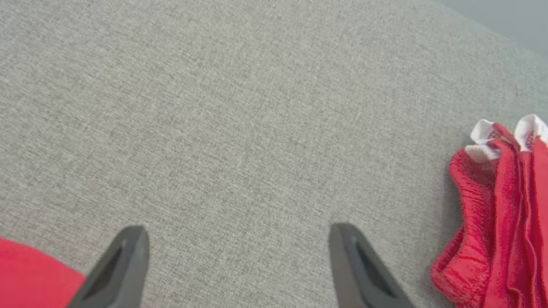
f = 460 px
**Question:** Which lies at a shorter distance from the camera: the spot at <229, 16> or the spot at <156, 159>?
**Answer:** spot at <156, 159>

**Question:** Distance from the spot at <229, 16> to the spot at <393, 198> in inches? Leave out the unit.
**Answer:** 5.8

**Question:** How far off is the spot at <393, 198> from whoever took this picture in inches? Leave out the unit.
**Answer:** 10.3

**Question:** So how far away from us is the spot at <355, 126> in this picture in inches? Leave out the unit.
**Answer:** 11.0

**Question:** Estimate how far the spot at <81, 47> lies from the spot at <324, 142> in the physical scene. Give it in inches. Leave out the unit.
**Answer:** 5.6

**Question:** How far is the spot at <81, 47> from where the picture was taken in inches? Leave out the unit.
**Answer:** 9.5

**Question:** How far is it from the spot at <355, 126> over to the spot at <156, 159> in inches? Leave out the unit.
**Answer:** 4.8

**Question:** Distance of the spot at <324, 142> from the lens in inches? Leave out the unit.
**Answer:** 10.4

